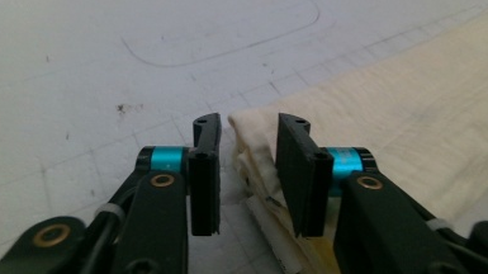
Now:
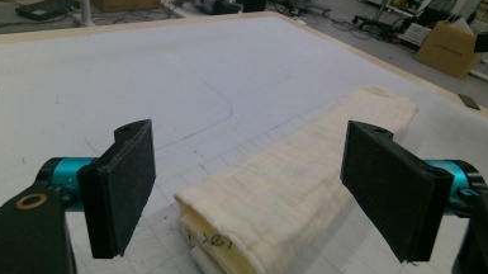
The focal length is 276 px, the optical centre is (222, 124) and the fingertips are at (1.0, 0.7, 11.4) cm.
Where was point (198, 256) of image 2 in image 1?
[256, 210]
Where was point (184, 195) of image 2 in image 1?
[242, 123]
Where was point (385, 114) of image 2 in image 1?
out of view
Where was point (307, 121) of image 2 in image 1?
[433, 35]
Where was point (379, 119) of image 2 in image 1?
out of view
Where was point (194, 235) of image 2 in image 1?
[255, 185]
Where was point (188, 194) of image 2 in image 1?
[247, 121]
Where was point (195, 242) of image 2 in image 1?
[255, 192]
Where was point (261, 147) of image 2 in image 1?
[360, 66]
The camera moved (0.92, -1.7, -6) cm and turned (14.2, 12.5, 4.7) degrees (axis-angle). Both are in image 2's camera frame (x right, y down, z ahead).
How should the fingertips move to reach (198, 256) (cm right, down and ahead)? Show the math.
Match in image 1: (256, 210)
Lens distortion: small
Corrected for the turn = (256, 210) rotated by (-14.2, -12.5, -4.7) degrees = (206, 291)
Shift in y = 291 - 256 = 35 px
Pixels from centre = 291 - 124 = 167 px
Depth = (focal length * move down - pixels from centre * move ahead) / shift = (276 * (-1.7) - 167 * (-6)) / 35 = (-469.2 - (-1002)) / 35 = 532.8 / 35 = 15.2 cm
Right of the camera = (x - centre x) * depth / focal length = (198 - 222) * 15.2 / 276 = -1.3 cm
Down from the camera = (y - centre y) * depth / focal length = (256 - 124) * 15.2 / 276 = 7.3 cm
From the fingertips = (right, down, depth) - fingertips = (-1.3, 7.3, 15.2) - (1.0, 0.7, 11.4) = (-2.3, 6.6, 3.8) cm
Between the fingers? no
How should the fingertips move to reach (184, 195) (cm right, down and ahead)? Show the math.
Match in image 1: (242, 123)
Lens distortion: small
Corrected for the turn = (242, 123) rotated by (-14.2, -12.5, -4.7) degrees = (184, 194)
Shift in y = 194 - 195 = -1 px, too small to triangulate
Estimated depth ~ 16.0 cm
Right of the camera = (x - centre x) * depth / focal length = (184 - 222) * 16.0 / 276 = -2.2 cm
Down from the camera = (y - centre y) * depth / focal length = (195 - 124) * 16.0 / 276 = 4.1 cm
From the fingertips = (right, down, depth) - fingertips = (-2.2, 4.1, 16.0) - (1.0, 0.7, 11.4) = (-3.2, 3.4, 4.6) cm
Between the fingers? no
